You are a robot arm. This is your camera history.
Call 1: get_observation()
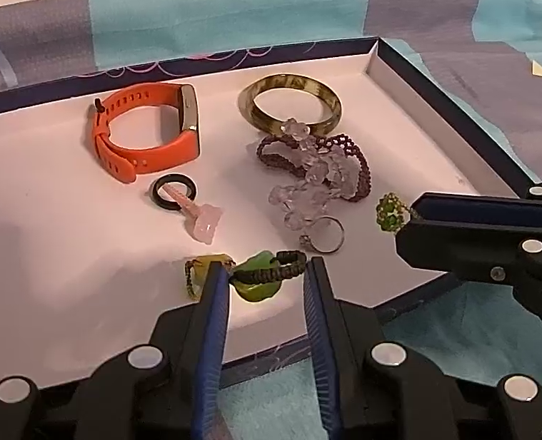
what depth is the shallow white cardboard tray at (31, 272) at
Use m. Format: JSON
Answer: {"estimate_m": 0.179}
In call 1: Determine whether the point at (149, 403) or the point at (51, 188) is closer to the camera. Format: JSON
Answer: {"estimate": "point at (149, 403)"}
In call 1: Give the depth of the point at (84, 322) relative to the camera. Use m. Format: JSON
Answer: {"estimate_m": 0.170}
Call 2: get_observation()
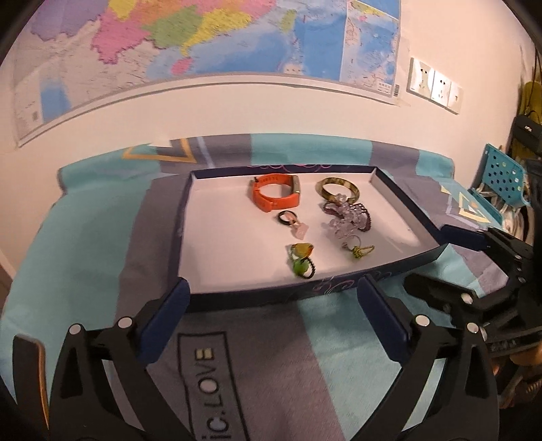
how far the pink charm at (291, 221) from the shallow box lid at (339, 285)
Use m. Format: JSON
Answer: {"estimate_m": 0.096}
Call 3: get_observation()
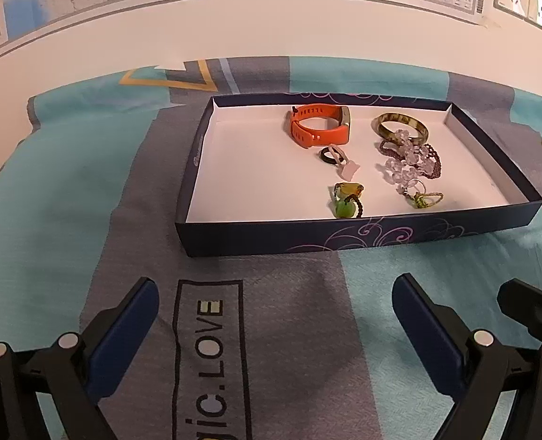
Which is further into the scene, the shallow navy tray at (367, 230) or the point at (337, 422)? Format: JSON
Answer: {"estimate": "shallow navy tray at (367, 230)"}
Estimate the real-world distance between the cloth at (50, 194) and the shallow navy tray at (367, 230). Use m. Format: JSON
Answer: {"estimate_m": 0.285}
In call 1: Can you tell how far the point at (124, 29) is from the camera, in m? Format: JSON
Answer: {"estimate_m": 0.298}
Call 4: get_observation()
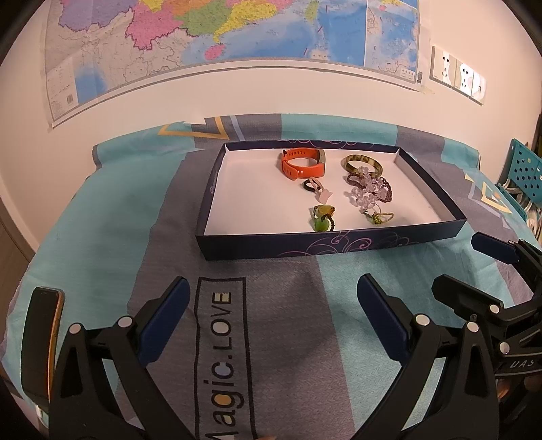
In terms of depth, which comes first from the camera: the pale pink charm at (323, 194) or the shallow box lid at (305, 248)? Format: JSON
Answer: {"estimate": "shallow box lid"}
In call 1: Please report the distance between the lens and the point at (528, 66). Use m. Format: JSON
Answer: {"estimate_m": 0.383}
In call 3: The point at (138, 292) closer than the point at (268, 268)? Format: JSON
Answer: {"estimate": true}
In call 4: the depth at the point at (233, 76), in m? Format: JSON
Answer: {"estimate_m": 0.306}
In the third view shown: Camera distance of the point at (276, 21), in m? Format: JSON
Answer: {"estimate_m": 0.316}
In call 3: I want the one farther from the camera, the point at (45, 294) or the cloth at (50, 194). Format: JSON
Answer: {"estimate": "cloth at (50, 194)"}
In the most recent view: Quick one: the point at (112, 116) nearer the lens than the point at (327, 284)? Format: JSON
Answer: {"estimate": false}
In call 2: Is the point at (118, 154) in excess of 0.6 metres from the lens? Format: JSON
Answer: {"estimate": false}
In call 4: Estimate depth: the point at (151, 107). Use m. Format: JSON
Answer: {"estimate_m": 0.323}
